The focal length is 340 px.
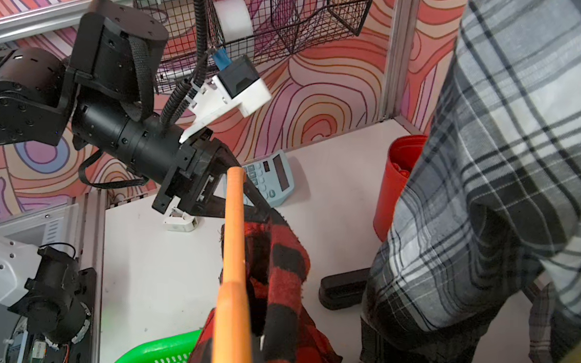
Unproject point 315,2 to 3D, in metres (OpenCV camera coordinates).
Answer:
(0.046, -0.331, 0.676)

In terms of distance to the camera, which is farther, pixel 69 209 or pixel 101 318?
pixel 69 209

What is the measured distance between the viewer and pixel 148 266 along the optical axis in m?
0.605

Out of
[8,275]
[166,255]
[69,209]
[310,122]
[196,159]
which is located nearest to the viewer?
[196,159]

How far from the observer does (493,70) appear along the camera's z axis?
17.5cm

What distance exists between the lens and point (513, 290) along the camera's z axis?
8.94 inches

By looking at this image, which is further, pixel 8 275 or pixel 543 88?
pixel 8 275

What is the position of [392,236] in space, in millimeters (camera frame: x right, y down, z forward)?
(85, 44, 319)

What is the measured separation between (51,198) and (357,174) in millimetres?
679

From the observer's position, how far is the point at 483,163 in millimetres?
174

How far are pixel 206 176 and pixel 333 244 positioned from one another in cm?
36.4

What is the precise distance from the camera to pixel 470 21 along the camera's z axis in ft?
0.584

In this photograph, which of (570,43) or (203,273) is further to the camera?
(203,273)

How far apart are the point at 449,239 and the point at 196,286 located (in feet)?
1.463

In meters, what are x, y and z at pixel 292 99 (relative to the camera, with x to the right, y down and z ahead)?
(0.000, -0.181, 0.808)

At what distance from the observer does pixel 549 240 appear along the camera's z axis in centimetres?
17.3

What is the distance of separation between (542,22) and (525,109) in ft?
0.113

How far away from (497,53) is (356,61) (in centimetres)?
67.5

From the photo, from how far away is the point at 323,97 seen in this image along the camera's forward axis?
0.840 m

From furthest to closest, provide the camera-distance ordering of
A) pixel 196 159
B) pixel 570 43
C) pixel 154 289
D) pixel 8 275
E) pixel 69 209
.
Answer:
1. pixel 69 209
2. pixel 154 289
3. pixel 8 275
4. pixel 196 159
5. pixel 570 43

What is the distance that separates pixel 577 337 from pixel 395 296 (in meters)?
0.116

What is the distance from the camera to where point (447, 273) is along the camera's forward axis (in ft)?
0.819

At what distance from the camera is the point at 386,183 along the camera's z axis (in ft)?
1.910
